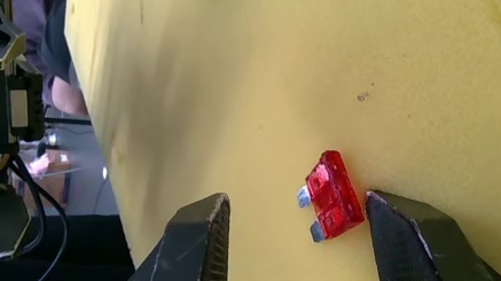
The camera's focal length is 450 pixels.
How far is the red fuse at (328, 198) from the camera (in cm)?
11.2
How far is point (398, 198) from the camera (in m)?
0.093
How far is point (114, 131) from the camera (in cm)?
32.1
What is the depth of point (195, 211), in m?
0.089
